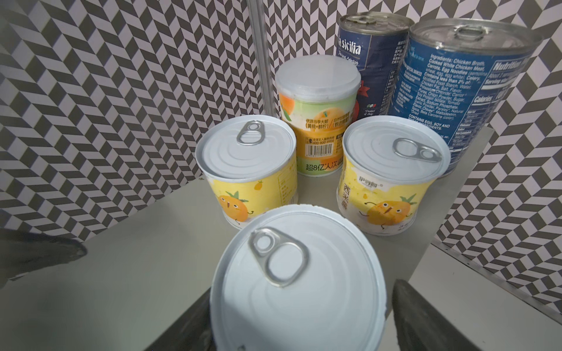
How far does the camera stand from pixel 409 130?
16.1 centimetres

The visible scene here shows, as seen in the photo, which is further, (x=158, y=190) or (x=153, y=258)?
(x=158, y=190)

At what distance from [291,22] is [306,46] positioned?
70 mm

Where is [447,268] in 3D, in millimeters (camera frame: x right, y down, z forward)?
(364, 193, 496)

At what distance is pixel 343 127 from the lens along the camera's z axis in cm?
18.2

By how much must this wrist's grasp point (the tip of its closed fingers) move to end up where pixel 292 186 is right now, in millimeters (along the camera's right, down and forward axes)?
(-7, -51, 73)

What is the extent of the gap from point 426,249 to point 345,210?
0.229 feet

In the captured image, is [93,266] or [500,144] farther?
[500,144]

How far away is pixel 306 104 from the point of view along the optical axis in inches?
6.30

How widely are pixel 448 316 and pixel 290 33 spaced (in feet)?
2.498

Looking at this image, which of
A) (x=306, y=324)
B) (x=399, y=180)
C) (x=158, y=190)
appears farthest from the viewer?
(x=158, y=190)

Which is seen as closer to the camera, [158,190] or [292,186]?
[292,186]

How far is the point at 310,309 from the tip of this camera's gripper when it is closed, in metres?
0.025

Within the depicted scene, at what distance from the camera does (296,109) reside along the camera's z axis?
16.6cm

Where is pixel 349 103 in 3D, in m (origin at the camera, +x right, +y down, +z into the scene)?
(0.041, -0.068, 0.169)

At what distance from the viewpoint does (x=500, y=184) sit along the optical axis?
394 millimetres

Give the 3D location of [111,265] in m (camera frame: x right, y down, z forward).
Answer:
(-0.155, 0.059, 0.157)

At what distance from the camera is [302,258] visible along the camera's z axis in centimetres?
8.1

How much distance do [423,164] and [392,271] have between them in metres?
0.078

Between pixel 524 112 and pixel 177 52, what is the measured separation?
2.358 ft

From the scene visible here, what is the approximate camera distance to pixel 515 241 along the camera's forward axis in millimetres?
428

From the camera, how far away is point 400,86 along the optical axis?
17.9cm

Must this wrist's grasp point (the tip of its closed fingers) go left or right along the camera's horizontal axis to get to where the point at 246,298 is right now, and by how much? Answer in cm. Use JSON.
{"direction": "left", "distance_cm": 2.0}

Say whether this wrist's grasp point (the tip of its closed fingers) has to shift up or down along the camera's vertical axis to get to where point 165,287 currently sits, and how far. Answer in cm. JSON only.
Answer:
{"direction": "down", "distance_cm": 2.0}

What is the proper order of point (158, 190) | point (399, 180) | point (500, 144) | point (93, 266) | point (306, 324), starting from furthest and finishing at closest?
point (158, 190) > point (500, 144) > point (93, 266) > point (399, 180) > point (306, 324)

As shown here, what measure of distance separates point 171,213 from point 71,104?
0.433 m

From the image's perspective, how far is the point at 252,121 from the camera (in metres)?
0.174
